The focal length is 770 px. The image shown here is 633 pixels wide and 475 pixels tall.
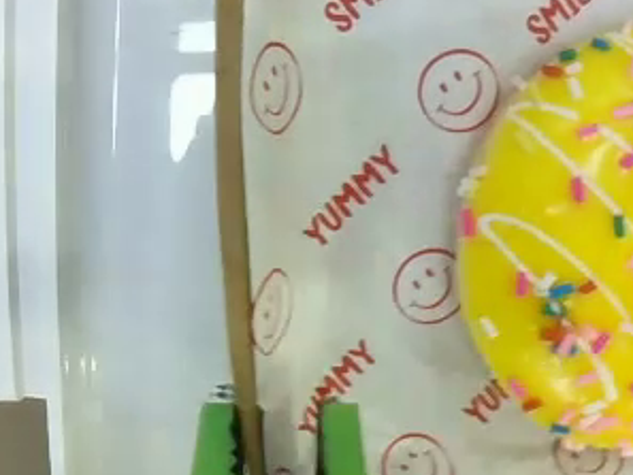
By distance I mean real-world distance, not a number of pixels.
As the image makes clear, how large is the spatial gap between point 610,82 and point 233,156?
72 millimetres

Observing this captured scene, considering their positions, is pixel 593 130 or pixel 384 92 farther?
pixel 384 92

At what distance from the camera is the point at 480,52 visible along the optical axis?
0.522 feet

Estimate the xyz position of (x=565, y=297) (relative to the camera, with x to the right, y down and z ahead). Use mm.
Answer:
(47, 11, 139)

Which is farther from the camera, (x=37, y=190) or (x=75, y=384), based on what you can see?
(x=75, y=384)

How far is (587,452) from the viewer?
17.5 centimetres

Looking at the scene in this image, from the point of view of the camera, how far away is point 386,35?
0.513 feet

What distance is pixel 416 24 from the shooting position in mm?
156

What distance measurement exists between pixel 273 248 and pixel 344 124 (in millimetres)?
31

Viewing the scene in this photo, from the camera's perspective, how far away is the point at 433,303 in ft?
0.572

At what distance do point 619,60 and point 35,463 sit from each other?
16.7cm

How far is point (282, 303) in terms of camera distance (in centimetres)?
17.0

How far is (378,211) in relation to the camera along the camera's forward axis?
167 millimetres

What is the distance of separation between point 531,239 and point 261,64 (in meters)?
0.064

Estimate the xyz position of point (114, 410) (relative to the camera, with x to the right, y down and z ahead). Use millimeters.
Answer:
(-46, 40, 170)

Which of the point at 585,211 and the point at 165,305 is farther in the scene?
the point at 165,305

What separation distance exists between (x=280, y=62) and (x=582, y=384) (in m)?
0.088

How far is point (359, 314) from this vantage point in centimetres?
17.4

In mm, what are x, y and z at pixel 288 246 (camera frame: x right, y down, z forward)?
(-6, 2, 167)

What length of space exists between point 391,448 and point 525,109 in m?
0.087

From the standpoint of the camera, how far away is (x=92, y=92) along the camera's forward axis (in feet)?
0.474
